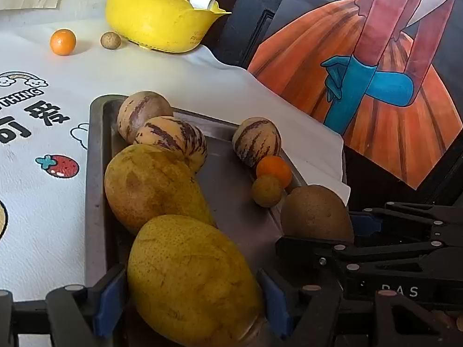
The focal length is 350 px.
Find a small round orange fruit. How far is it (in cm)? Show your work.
Location: (271, 165)
Opposite edges: (258, 163), (292, 176)
Size in the image = sqrt((292 - 258)**2 + (176 - 163)**2) = 36 px
Real size ~ 3.4 cm
Distance from the camera = focal length * real size / size in the image = 350 * 3.4 / 36 = 33.1 cm
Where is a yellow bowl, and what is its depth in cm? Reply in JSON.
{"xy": [162, 22], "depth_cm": 46.3}
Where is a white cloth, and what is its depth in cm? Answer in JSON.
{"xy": [27, 261], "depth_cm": 16.3}
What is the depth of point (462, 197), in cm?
79.8
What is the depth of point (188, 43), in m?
0.52
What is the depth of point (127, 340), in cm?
14.0
